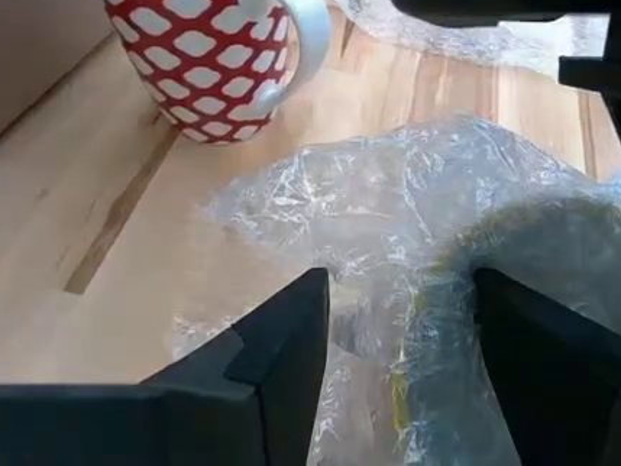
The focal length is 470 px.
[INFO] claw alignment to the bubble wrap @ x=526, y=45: 10.0 cm right and 5.2 cm up
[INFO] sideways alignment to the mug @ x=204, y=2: 6.9 cm left
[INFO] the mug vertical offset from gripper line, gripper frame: 6.9 cm up
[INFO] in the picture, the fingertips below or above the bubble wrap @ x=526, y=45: below
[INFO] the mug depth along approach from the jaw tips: 9.4 cm
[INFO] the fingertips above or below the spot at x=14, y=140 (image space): below
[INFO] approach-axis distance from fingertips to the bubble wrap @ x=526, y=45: 23.6 cm
